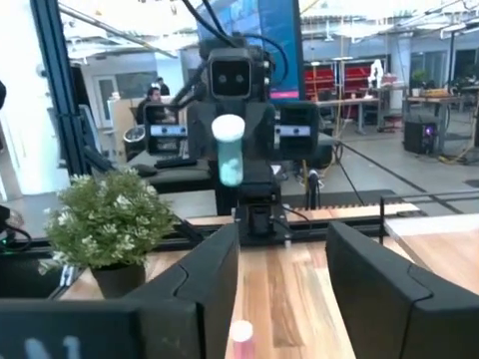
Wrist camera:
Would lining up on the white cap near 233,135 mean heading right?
No
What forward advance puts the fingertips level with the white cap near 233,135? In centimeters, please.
About 17.5 cm
